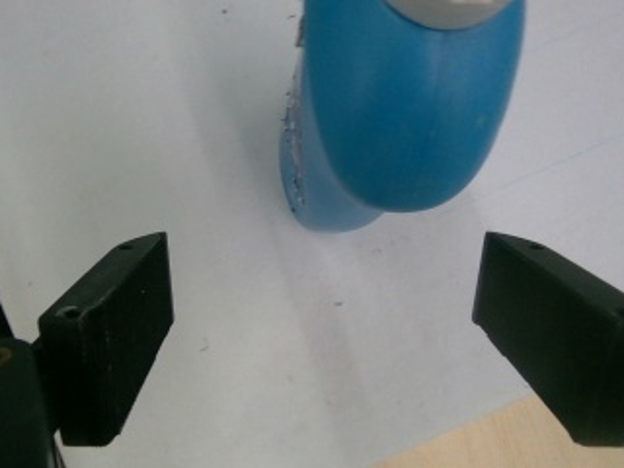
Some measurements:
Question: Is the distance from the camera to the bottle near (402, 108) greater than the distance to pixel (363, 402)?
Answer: no

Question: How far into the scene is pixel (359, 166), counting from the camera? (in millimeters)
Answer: approx. 105 millimeters

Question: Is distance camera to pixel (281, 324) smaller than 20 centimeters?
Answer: no

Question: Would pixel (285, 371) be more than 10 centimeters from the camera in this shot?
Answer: yes

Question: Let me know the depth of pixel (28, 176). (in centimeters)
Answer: approx. 24.0 centimeters

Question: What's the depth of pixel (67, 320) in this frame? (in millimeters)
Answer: approx. 62 millimeters

